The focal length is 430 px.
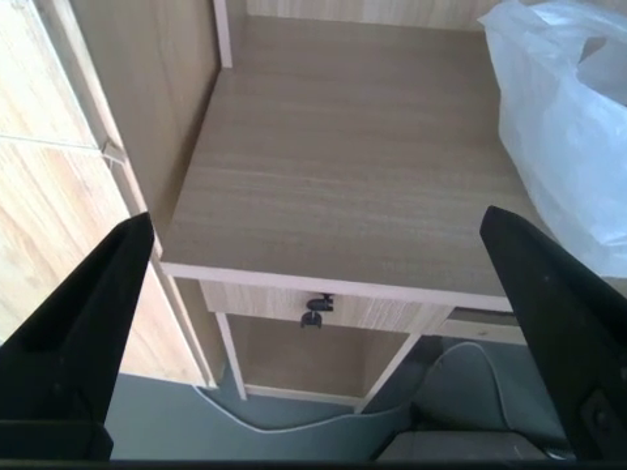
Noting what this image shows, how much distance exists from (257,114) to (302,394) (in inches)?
26.20

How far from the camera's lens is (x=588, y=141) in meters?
0.383

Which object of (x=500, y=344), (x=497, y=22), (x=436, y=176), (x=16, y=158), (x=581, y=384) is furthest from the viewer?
(x=500, y=344)

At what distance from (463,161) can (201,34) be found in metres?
0.359

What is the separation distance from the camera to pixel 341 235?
1.519 feet

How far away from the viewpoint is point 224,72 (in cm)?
60.5

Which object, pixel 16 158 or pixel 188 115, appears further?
pixel 188 115

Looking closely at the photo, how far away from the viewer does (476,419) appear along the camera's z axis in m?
1.060

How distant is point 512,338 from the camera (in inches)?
22.39

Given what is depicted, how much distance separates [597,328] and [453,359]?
3.711ft

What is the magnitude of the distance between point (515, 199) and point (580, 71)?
176mm

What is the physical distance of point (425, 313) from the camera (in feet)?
1.702

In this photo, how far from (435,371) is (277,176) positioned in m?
0.816

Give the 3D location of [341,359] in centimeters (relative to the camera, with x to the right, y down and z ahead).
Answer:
(6.4, 28.6, 99.3)

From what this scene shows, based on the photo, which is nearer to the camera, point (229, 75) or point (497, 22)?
point (497, 22)

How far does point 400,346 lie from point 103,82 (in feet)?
1.767

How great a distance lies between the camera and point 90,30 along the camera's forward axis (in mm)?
301

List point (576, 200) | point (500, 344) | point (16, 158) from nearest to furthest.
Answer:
point (16, 158) → point (576, 200) → point (500, 344)

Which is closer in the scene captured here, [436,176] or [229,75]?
[436,176]

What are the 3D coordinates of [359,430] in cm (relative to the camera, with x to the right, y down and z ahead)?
(10.8, 45.8, 101.7)

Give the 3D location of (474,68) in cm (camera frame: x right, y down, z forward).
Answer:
(23.6, -24.4, 66.2)

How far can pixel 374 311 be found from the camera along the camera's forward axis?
0.519 m

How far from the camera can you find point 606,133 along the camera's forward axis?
37.3 centimetres
